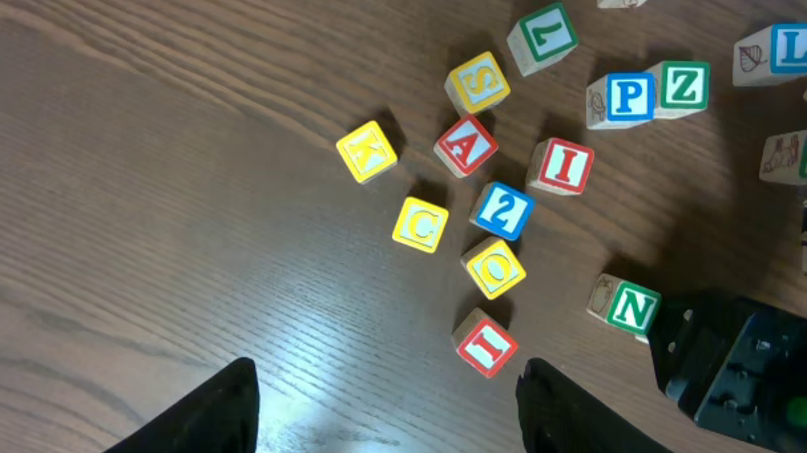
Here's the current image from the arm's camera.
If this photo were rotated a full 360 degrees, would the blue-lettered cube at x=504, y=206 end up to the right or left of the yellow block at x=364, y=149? right
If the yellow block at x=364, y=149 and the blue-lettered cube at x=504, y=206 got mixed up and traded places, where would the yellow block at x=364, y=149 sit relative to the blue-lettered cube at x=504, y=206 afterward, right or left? right
